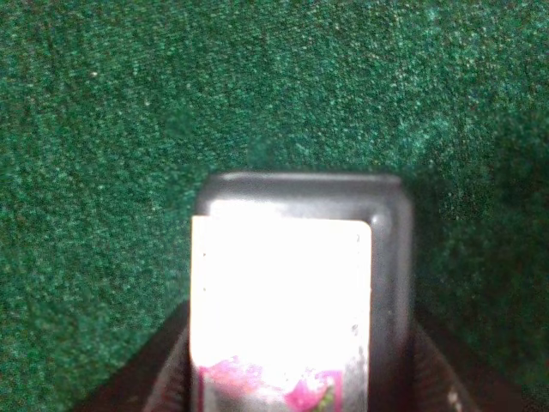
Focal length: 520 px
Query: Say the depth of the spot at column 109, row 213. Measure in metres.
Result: 0.133 metres
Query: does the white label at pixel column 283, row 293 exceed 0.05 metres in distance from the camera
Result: yes
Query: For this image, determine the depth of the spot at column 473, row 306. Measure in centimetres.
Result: 13.4 centimetres
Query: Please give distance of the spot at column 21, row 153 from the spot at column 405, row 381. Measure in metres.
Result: 0.106 metres
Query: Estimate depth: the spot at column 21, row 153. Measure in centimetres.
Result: 13.2 centimetres
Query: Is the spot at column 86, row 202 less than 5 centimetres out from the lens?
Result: no
